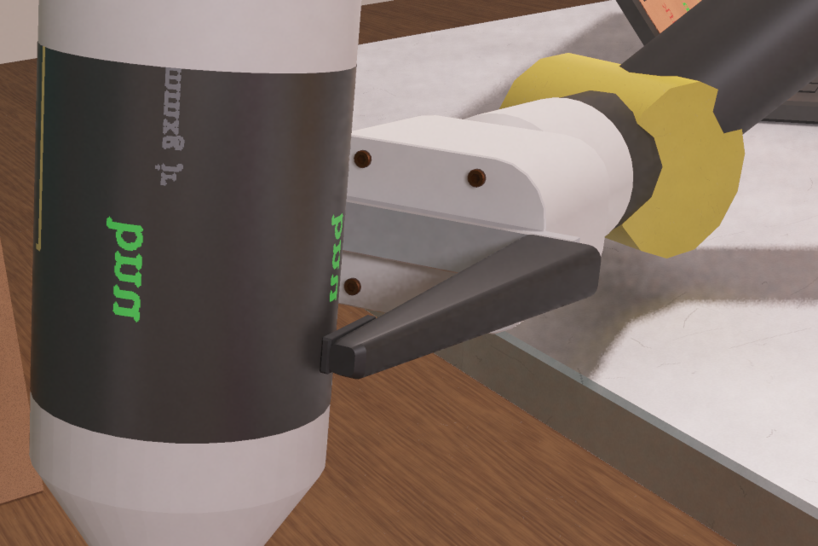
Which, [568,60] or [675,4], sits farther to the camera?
[675,4]

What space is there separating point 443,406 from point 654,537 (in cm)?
44.9

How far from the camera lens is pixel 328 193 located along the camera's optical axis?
0.858ft

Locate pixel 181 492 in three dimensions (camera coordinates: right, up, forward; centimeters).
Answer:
(-4.2, -4.1, 25.9)

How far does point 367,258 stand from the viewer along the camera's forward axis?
15.32 inches

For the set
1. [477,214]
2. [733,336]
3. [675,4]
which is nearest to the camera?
[477,214]

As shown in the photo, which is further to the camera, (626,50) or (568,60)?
(626,50)

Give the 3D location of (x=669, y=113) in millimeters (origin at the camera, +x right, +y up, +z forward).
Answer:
(97, 59, 516)

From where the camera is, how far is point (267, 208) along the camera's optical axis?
0.821 ft

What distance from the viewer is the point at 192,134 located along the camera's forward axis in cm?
24.2

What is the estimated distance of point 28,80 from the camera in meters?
4.199

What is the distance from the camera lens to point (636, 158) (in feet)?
1.612

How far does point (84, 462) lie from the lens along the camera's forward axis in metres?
0.260

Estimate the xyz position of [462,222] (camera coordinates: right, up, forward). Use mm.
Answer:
(14, 13, 369)

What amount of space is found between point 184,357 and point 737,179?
346 millimetres

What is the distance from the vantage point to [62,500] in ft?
0.885

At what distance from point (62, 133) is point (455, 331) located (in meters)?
0.094

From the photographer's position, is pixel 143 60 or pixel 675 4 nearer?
pixel 143 60

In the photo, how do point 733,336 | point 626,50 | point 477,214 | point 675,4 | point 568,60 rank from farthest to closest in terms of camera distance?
point 626,50
point 675,4
point 568,60
point 733,336
point 477,214

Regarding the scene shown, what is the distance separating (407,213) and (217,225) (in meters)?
0.132

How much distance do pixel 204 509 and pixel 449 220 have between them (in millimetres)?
133

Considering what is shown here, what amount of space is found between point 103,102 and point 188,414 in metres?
0.058

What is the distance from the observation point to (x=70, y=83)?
246 millimetres
